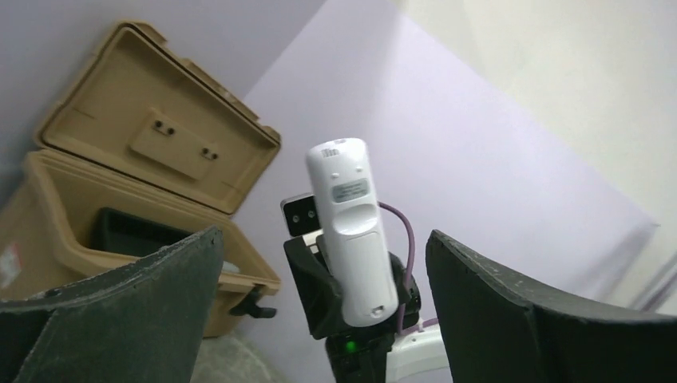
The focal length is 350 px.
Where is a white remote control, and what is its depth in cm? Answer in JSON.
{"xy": [337, 159], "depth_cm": 23.8}
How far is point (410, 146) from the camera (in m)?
0.85
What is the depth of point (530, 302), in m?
0.07
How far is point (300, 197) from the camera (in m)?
0.39
